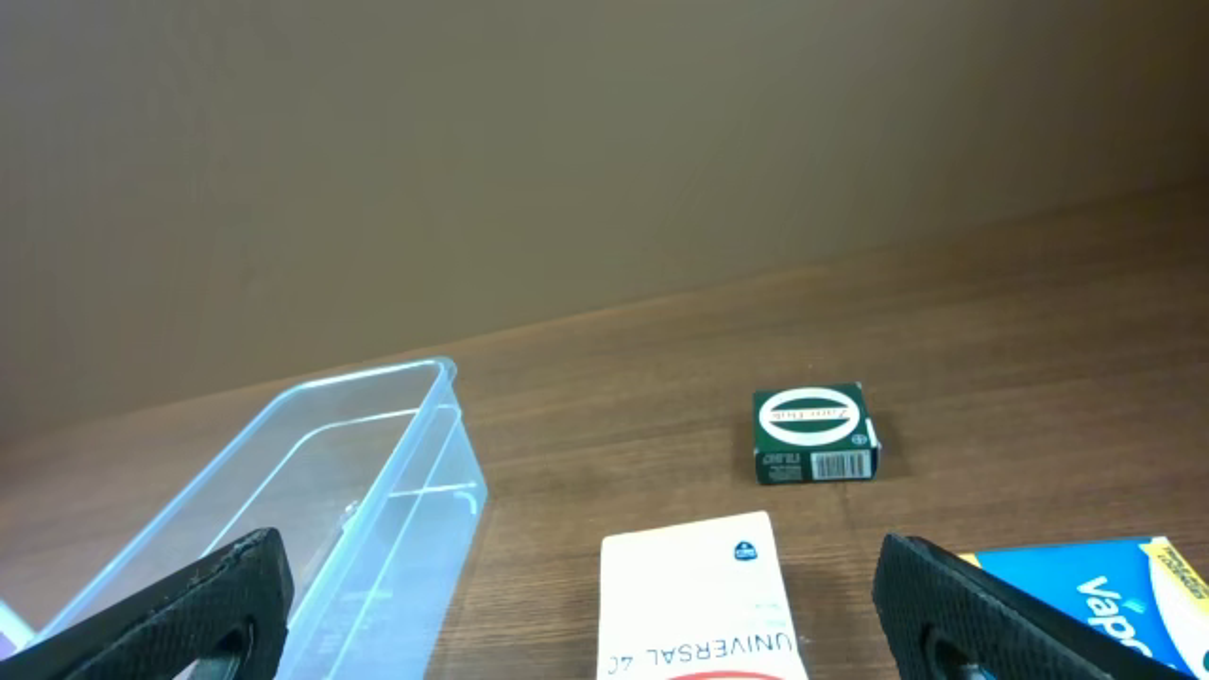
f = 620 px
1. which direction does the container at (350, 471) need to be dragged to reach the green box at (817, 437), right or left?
right
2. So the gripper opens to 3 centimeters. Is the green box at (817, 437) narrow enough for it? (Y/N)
N
